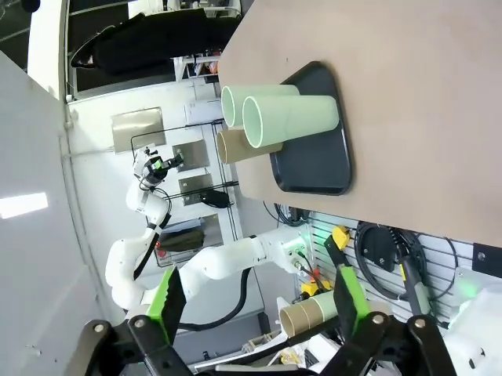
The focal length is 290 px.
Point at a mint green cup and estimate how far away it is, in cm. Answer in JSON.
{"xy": [276, 119], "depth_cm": 43.3}
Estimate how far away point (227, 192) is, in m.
4.405
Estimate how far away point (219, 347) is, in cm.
477.3
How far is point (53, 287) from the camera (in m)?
2.351
